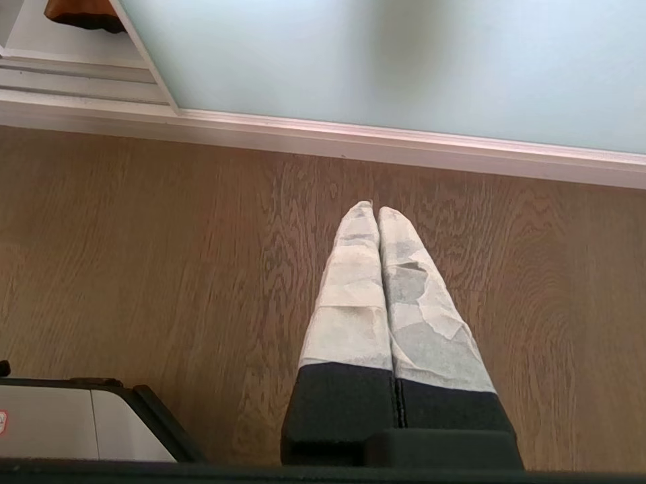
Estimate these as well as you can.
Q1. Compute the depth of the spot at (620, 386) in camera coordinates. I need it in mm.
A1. 726 millimeters

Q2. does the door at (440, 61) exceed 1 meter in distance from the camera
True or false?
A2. False

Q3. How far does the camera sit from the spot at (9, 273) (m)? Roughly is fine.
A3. 0.77 meters

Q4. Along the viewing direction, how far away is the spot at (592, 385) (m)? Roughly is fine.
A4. 0.72 meters

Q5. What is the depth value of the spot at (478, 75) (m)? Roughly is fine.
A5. 0.61 meters

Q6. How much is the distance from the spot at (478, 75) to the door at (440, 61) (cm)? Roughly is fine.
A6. 6 centimeters

